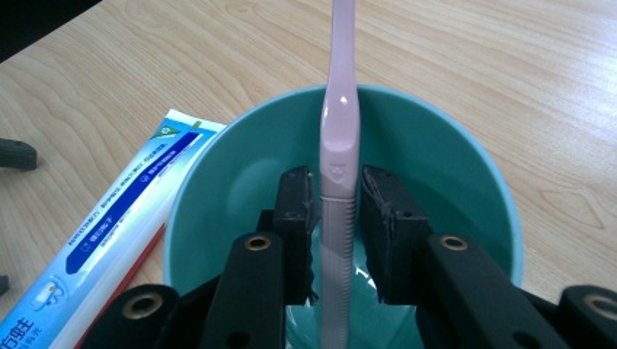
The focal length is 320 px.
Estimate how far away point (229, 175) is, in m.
0.11
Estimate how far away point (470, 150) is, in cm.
8.7
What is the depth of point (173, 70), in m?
0.27
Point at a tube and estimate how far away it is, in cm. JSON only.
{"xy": [124, 218], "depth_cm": 17.6}
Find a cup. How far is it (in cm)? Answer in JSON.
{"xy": [450, 159], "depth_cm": 9.7}
